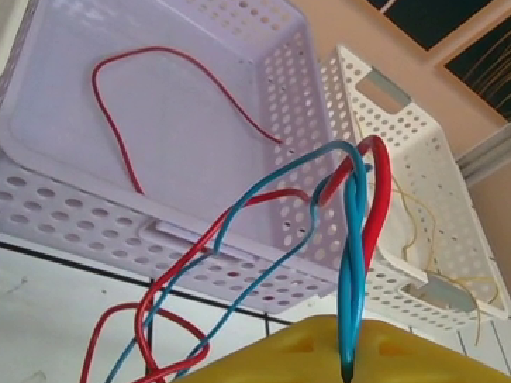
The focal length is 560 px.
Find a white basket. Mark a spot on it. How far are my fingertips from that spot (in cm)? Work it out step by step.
Where the fingertips would meet: at (342, 348), depth ~ 9.4 cm
White basket: at (413, 296), depth ~ 50.7 cm
Forward = object depth - fingertip depth = 50.7 - 9.4 = 41.3 cm
Right of the fingertips ~ 7.1 cm
Down from the fingertips ~ 10.3 cm
Distance = sqrt(forward**2 + right**2 + down**2) = sqrt(41.3**2 + 7.1**2 + 10.3**2) = 43.2 cm
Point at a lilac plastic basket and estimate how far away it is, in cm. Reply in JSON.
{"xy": [44, 180], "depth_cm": 27.2}
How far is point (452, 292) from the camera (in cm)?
49.8
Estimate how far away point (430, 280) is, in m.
0.479
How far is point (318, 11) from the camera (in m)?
0.721
